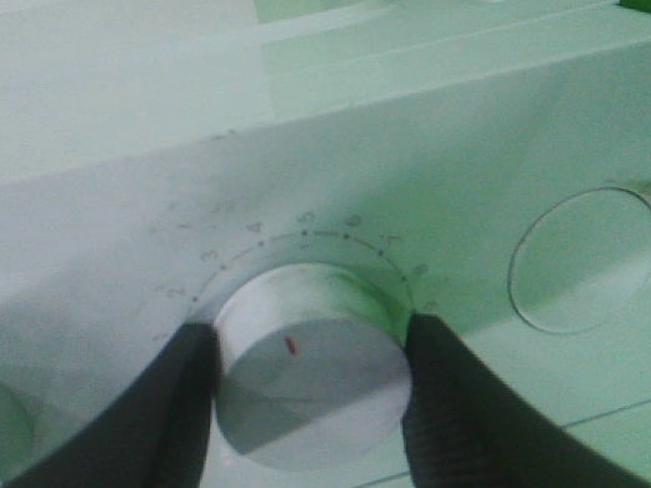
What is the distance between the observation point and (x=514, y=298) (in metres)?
0.135

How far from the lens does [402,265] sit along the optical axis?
0.404ft

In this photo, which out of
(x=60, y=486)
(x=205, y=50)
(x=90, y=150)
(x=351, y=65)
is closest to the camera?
(x=60, y=486)

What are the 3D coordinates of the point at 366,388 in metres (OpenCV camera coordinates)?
(0.007, 0.025, 0.112)

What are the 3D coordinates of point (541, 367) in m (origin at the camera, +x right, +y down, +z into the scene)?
(0.049, 0.028, 0.147)

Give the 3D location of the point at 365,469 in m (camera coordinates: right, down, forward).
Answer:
(0.009, 0.052, 0.148)

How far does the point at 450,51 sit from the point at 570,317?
0.209ft

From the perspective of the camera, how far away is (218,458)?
137mm

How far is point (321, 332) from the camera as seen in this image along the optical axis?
10.6cm

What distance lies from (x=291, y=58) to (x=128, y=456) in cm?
10.1

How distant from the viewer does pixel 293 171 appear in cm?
10.9

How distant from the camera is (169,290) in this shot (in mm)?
113

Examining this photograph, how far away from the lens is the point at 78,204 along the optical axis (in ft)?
0.338

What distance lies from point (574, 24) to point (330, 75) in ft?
0.179

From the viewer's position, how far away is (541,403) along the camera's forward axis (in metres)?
0.152

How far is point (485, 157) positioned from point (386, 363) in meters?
0.042

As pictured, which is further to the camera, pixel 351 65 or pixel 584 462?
pixel 351 65

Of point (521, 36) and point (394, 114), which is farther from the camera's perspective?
point (521, 36)

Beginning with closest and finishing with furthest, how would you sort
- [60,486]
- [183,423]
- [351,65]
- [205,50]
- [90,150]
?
[60,486] < [183,423] < [90,150] < [351,65] < [205,50]

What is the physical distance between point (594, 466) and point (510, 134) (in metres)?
0.060

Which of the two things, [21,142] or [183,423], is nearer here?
[183,423]

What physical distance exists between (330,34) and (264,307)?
8.5 centimetres

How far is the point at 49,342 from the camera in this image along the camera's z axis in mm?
113
